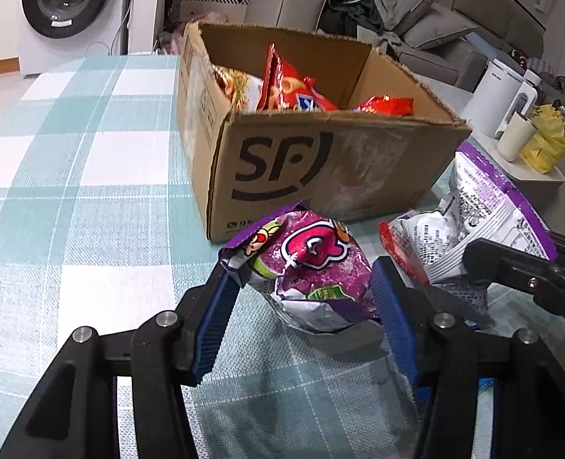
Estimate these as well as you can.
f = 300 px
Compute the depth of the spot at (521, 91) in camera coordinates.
About 28.1 inches
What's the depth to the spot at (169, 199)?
About 10.1 inches
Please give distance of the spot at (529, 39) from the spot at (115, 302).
About 175.2 inches
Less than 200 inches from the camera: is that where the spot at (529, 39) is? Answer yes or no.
Yes
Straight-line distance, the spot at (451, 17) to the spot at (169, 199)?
About 88.6 inches
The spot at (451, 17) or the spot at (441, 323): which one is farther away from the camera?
The spot at (451, 17)
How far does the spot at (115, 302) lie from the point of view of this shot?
About 7.4 inches
